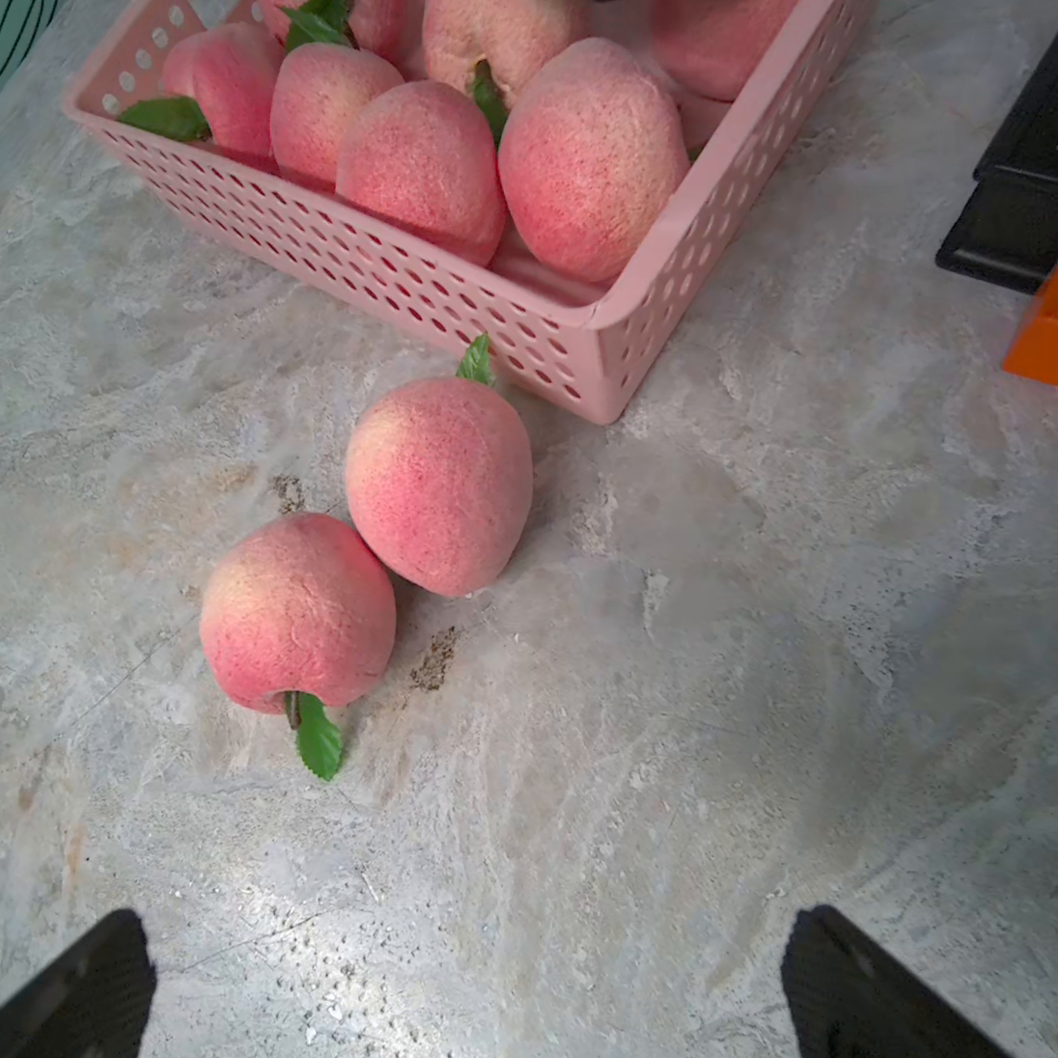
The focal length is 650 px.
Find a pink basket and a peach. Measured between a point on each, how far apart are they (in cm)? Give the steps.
Pink basket: pixel (577, 340), depth ≈ 22.2 cm
Peach: pixel (435, 468), depth ≈ 22.8 cm
Offset across the image ≈ 6.3 cm
Depth offset = 22.8 − 22.2 = 0.6 cm
Distance = √(offset across the image² + depth offset²) = √(6.3² + 0.6²) = 6.3 cm
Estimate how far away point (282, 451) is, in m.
0.336
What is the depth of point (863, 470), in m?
0.243
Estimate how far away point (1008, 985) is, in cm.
19.3
